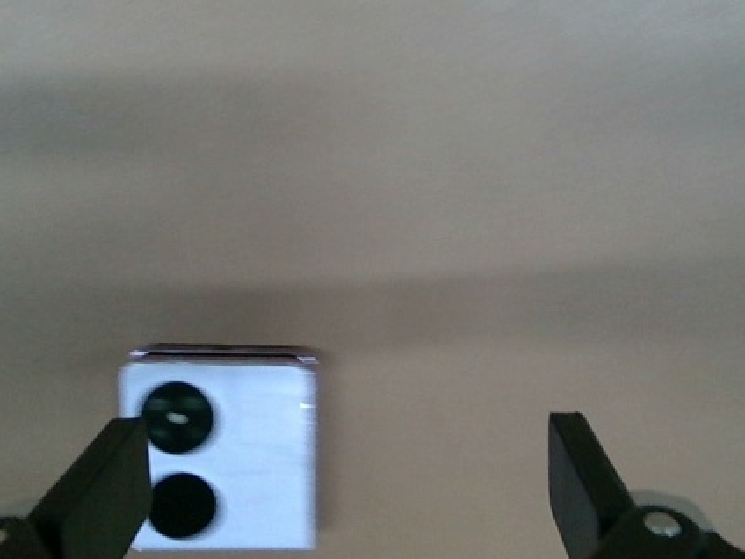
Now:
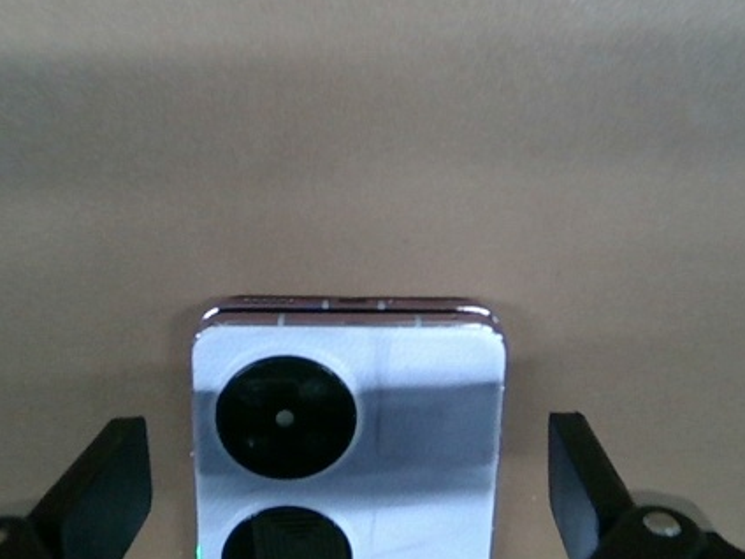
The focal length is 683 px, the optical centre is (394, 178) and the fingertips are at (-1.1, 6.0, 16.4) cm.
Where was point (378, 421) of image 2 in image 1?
[236, 422]
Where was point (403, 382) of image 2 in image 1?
[251, 399]
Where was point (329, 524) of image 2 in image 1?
[206, 485]
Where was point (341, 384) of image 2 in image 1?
[214, 398]
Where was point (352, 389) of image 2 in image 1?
[220, 403]
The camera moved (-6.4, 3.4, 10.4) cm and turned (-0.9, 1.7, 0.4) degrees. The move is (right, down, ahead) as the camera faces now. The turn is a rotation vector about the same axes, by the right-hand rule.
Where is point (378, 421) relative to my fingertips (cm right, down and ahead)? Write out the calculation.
In image 1: (236, 422)
Lens distortion: small
Corrected for the turn = (236, 422) rotated by (0.9, -1.7, -0.4) degrees = (217, 413)
Parallax in x = 217 − 378 = -161 px
Pixels from centre = 217 − 394 = -177 px
Depth = (focal length × move right − pixels from centre × move ahead) / parallax = (683 × (-6.4) − (-177) × 10.4) / (-161) = (-4371.2 − (-1840.8)) / (-161) = -2530.4 / (-161) = 15.7 cm
Right of the camera = (x − centre x) × depth / focal length = (378 − 394) × 15.7 / 683 = -0.4 cm
Down from the camera = (y − centre y) × depth / focal length = (421 − 178) × 15.7 / 683 = 5.6 cm
From the fingertips = (right, down, depth) − fingertips = (-0.4, 5.6, 15.7) − (-1.1, 6.0, 16.4) = (0.7, -0.4, -0.7) cm
Between the fingers? yes
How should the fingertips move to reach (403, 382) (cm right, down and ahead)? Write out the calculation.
In image 1: (251, 399)
Lens distortion: small
Corrected for the turn = (251, 399) rotated by (0.9, -1.7, -0.4) degrees = (232, 390)
Parallax in x = 232 − 403 = -171 px
Pixels from centre = 232 − 394 = -162 px
Depth = (focal length × move right − pixels from centre × move ahead) / parallax = (683 × (-6.4) − (-162) × 10.4) / (-171) = (-4371.2 − (-1684.8)) / (-171) = -2686.4 / (-171) = 15.7 cm
Right of the camera = (x − centre x) × depth / focal length = (403 − 394) × 15.7 / 683 = 0.2 cm
Down from the camera = (y − centre y) × depth / focal length = (382 − 178) × 15.7 / 683 = 4.7 cm
From the fingertips = (right, down, depth) − fingertips = (0.2, 4.7, 15.7) − (-1.1, 6.0, 16.4) = (1.3, -1.3, -0.7) cm
Between the fingers? maybe
